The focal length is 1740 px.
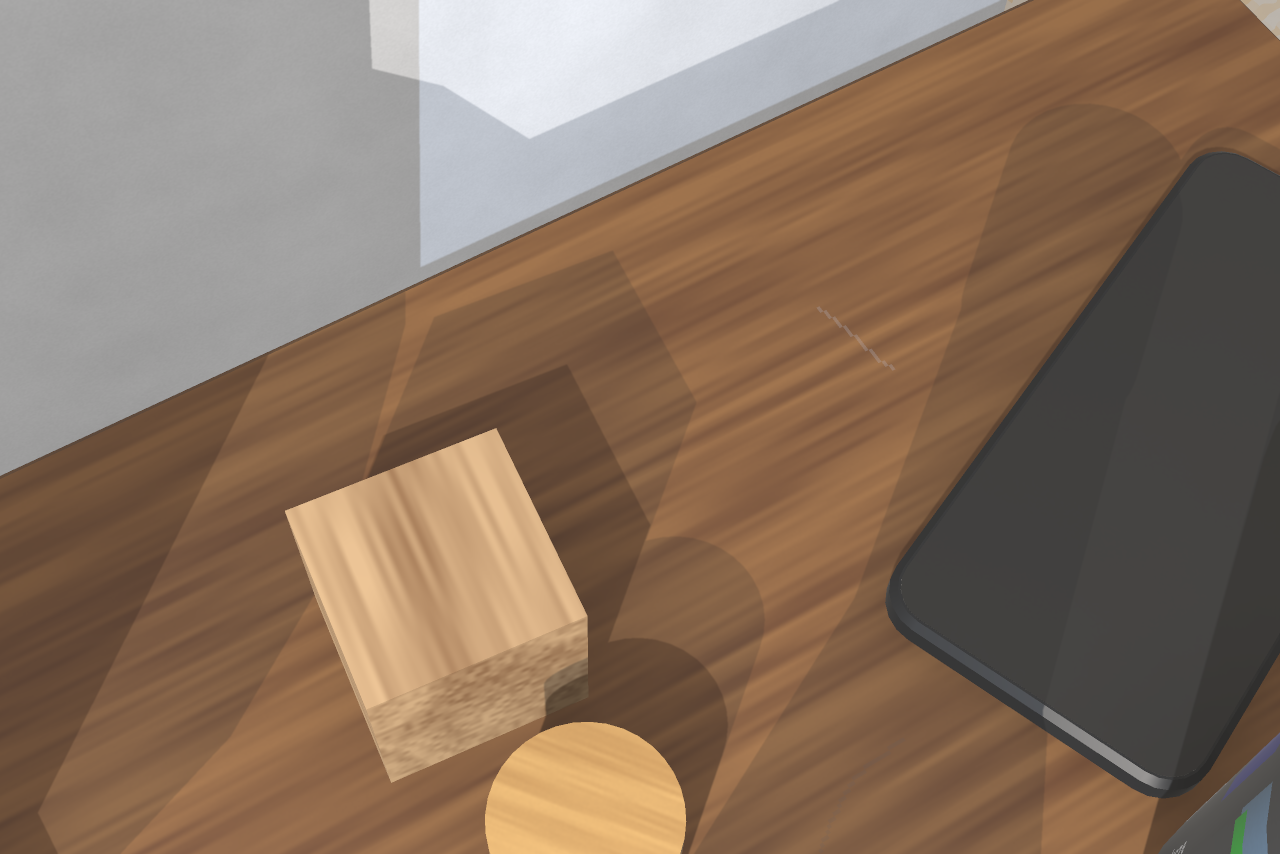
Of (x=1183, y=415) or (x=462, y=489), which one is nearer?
(x=462, y=489)

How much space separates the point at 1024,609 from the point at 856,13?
22.0 centimetres

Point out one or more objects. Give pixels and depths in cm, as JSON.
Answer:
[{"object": "cube", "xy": [444, 602], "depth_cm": 29.7}]

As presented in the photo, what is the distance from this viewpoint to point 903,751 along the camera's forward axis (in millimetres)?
328

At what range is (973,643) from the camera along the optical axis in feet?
1.084

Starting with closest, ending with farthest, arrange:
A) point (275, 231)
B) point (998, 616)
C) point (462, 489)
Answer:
point (462, 489) < point (998, 616) < point (275, 231)

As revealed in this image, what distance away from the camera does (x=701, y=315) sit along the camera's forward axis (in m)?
0.374

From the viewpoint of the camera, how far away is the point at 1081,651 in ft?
1.083

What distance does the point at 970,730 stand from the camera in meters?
0.331

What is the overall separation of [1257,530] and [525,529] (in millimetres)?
147

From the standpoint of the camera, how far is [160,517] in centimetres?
34.8

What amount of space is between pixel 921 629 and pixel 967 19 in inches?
10.18

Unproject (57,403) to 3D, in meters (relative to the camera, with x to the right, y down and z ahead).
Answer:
(-0.148, -0.006, 0.440)

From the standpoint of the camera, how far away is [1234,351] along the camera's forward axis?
36.3cm

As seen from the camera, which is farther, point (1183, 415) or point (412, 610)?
point (1183, 415)

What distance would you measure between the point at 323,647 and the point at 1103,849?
0.152m

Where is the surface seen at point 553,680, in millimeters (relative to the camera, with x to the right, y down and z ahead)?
(-16, 46, 316)

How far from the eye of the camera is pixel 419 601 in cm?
29.7
